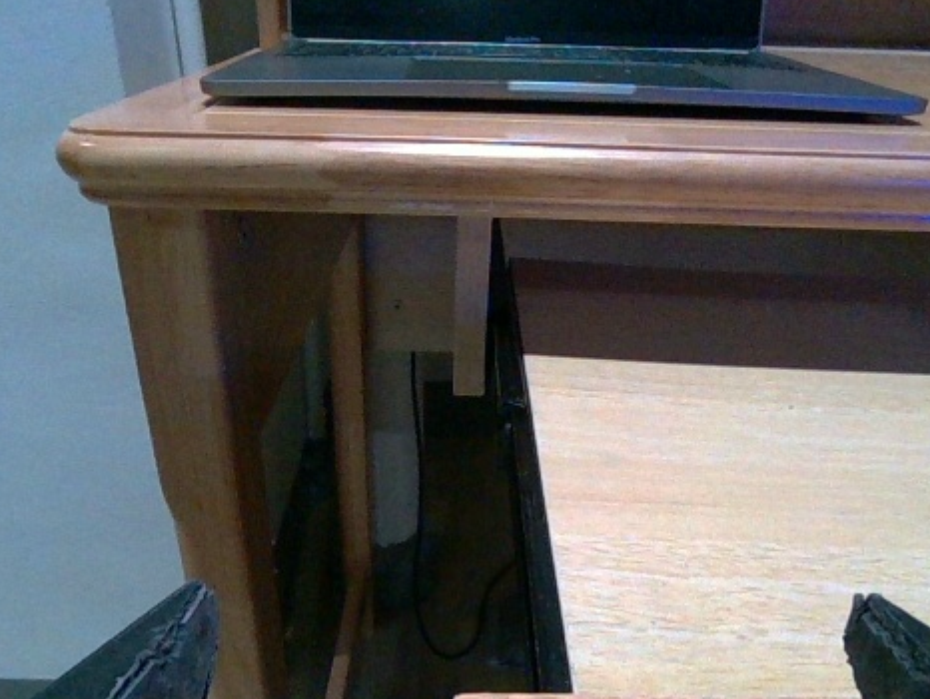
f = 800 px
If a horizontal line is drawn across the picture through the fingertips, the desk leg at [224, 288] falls above it.
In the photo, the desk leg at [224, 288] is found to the left of the gripper.
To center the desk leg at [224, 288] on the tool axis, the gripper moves 10 centimeters left and 3 centimeters down.
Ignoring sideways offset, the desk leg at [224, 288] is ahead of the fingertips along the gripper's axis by 23 centimeters.
